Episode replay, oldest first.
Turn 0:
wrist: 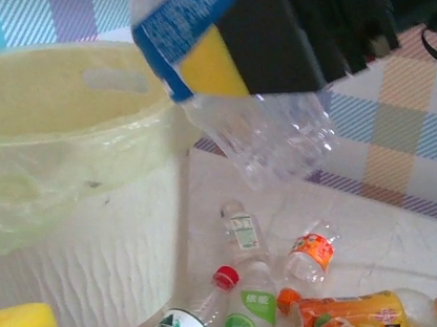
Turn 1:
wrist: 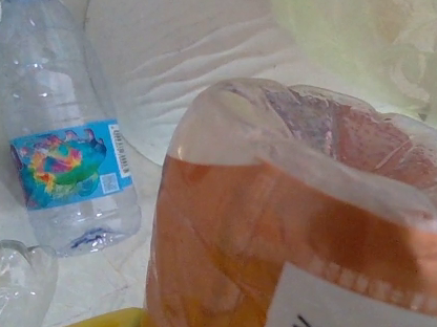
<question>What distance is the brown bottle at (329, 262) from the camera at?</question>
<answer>about 1.8 inches</answer>
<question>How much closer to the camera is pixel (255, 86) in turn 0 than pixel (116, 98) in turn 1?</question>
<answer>6.1 inches</answer>
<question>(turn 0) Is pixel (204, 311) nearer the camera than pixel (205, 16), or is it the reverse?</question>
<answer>pixel (205, 16)</answer>
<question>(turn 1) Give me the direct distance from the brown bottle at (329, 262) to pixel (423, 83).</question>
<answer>about 6.9 inches</answer>
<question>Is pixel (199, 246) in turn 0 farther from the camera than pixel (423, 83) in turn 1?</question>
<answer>yes</answer>
